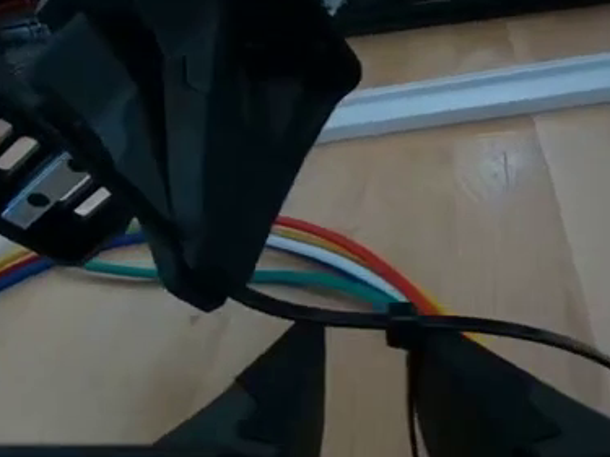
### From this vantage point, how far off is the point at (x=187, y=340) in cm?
Maybe 20.2 cm.

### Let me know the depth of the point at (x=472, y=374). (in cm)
I'd say 7.6 cm.

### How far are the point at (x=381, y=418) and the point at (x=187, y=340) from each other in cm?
I'd say 8.4 cm.

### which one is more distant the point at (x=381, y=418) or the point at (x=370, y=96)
The point at (x=370, y=96) is farther.

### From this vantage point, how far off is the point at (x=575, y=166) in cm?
I'd estimate 24.3 cm.

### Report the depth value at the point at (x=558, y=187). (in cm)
23.2 cm.

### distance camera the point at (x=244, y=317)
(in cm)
I'd estimate 20.6 cm.

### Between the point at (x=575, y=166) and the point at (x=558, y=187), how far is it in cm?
Around 2.0 cm, point to point.

